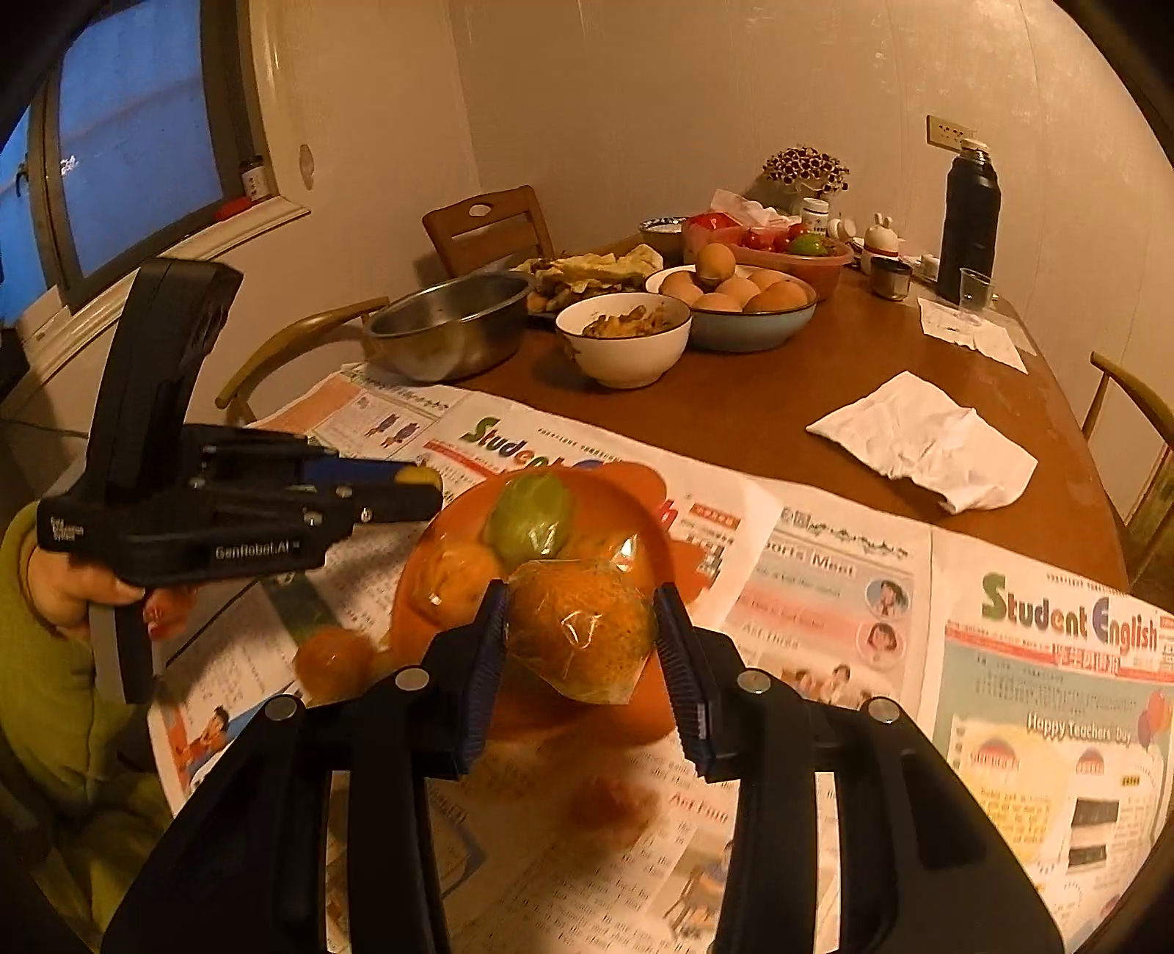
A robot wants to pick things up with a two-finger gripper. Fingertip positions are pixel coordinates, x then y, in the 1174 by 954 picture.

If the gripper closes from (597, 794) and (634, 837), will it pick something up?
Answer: No

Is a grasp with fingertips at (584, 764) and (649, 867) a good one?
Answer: Yes

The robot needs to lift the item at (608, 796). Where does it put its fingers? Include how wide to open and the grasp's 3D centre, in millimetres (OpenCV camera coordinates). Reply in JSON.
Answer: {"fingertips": [[546, 849], [677, 779]], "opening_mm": 56, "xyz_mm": [12, 122, 133]}

